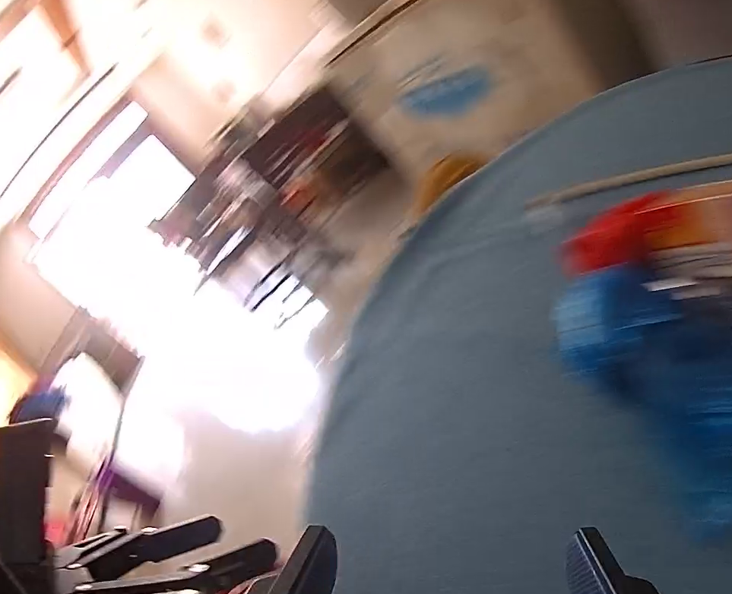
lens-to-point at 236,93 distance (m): 4.49
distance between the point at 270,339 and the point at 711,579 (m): 2.44
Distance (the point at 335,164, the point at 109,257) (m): 3.01
